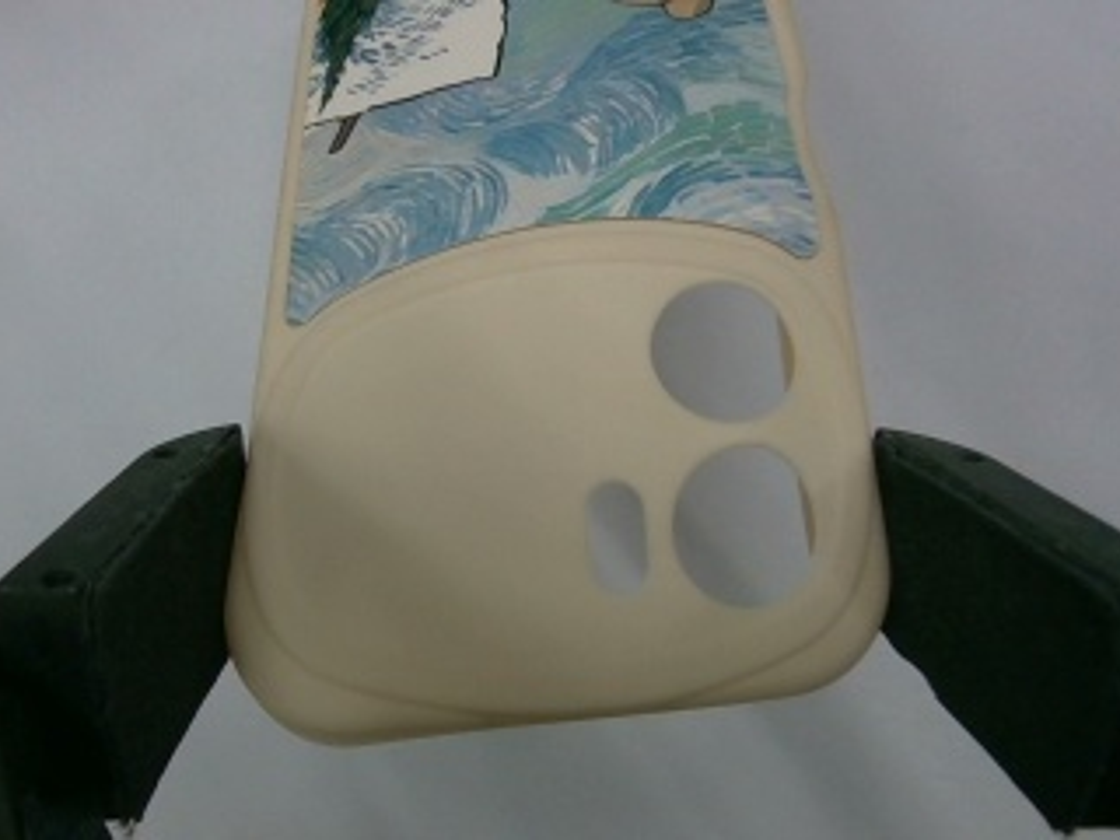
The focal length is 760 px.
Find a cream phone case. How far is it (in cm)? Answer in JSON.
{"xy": [551, 173], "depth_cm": 9.2}
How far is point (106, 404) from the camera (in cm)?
19.6
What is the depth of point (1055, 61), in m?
0.176
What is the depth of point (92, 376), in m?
0.198
